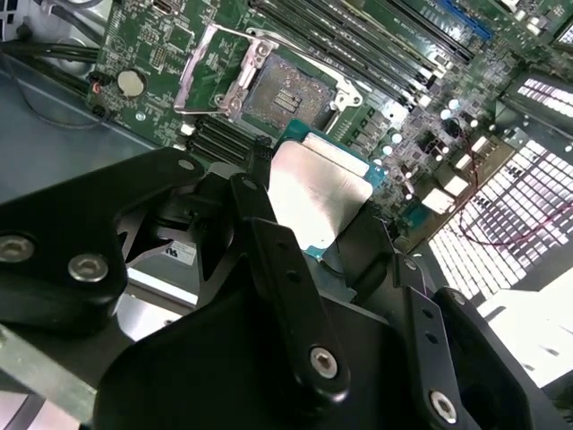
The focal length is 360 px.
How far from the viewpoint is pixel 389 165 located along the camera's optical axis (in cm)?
31.3

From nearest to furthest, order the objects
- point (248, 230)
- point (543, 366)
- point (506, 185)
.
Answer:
point (248, 230) → point (506, 185) → point (543, 366)

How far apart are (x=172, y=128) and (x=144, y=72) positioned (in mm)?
48

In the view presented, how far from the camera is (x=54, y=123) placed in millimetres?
258

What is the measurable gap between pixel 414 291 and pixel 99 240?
7.9 centimetres

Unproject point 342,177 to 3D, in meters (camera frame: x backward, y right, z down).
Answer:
(-0.140, 0.023, -0.014)

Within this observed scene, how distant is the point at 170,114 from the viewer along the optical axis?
0.29m

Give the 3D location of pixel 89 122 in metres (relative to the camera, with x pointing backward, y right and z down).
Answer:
(-0.284, -0.157, -0.073)

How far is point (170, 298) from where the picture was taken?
0.645 ft

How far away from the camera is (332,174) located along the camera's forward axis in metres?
0.14

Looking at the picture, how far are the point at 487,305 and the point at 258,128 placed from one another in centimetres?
20.9

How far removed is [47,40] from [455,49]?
317 mm

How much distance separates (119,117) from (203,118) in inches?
2.85

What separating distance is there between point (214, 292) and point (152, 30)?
0.795 ft

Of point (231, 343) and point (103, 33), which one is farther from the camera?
point (103, 33)

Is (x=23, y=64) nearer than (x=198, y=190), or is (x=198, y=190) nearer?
(x=198, y=190)

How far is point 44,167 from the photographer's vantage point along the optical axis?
224 millimetres

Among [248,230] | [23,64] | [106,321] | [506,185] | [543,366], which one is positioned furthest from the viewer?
[543,366]

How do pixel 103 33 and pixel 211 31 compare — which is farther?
pixel 103 33

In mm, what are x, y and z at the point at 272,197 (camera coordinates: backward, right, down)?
(-145, -5, -6)

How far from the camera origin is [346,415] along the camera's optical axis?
61 millimetres

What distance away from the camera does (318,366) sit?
0.199 feet

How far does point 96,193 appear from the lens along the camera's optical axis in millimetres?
79
